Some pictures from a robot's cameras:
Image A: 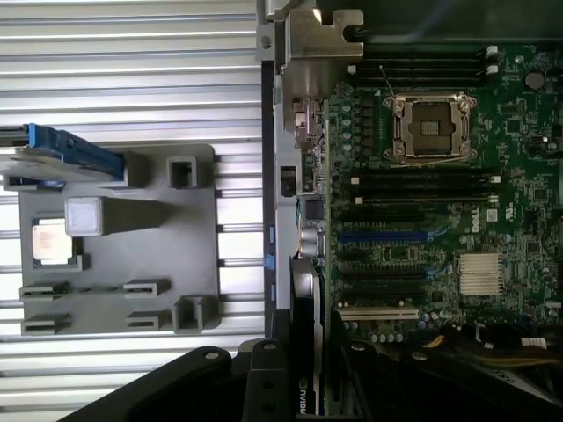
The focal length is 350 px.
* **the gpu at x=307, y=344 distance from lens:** 139 mm
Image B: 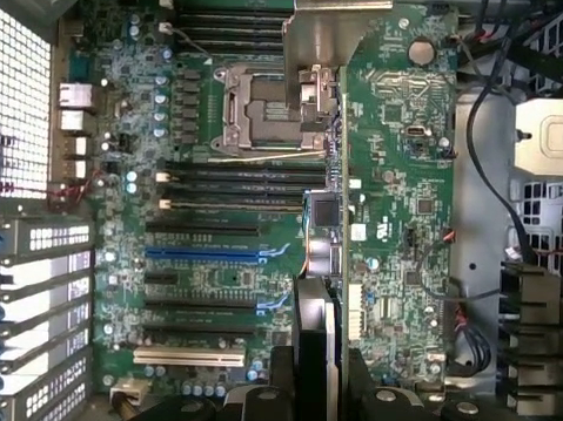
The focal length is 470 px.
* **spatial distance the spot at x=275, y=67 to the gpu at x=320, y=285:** 257 mm
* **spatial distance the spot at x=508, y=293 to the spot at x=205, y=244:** 224 mm
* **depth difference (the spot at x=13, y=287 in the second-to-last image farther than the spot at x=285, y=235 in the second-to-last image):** 166 mm
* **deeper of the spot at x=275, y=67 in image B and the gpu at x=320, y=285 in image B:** the spot at x=275, y=67 in image B
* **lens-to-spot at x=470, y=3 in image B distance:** 367 mm
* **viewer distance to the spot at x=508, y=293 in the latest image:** 317 mm
